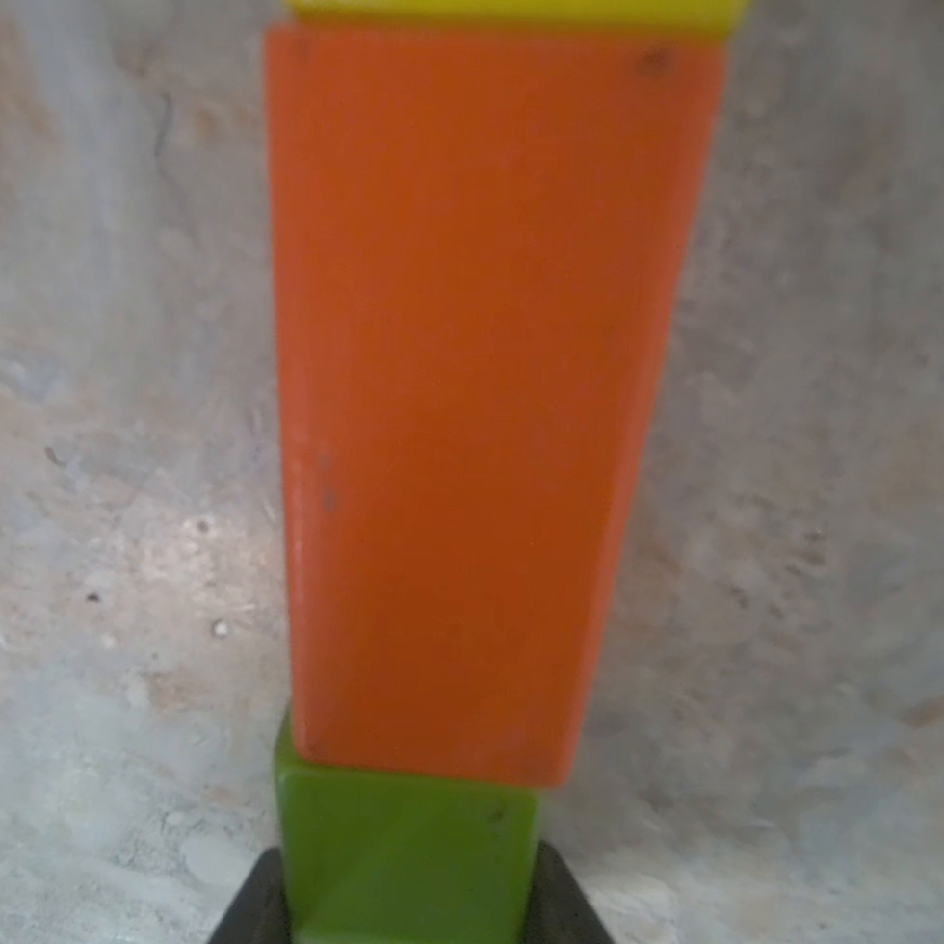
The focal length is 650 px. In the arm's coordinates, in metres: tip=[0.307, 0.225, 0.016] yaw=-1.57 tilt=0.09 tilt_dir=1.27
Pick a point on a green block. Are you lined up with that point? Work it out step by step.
Green block: pixel (410, 852)
Going straight down, the gripper lands at: (409, 874)
Gap right in the image ≈ 0.001 m
Gap up in the image ≈ 0.021 m
Image right, in the arm's axes = (cos(yaw), sin(yaw)) = (cos(-1.57), sin(-1.57)) = (0.001, -1.000)
Image up, in the arm's axes = (-sin(yaw), cos(yaw)) = (1.000, 0.001)
Move = gap right × image right + gap up × image up = 0.001 × (0.001, -1.000) + 0.021 × (1.000, 0.001) = (0.021, -0.001) m
New position = tip + move = (0.307, 0.225) + (0.021, -0.001) = (0.328, 0.224) m
Length of the move = √(0.021² + (-0.001)²) = 0.021 m
Lined up (within 0.02 m)? 0.021 ≥ 0.02, so no
